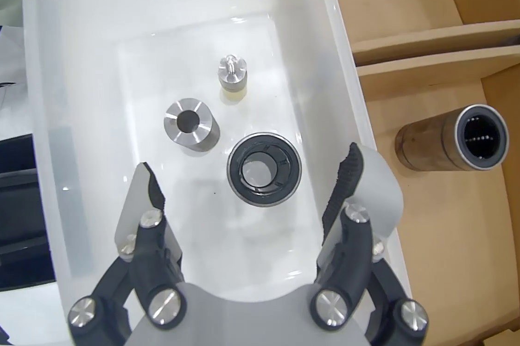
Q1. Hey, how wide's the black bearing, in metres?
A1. 0.050

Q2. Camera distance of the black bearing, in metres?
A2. 0.149

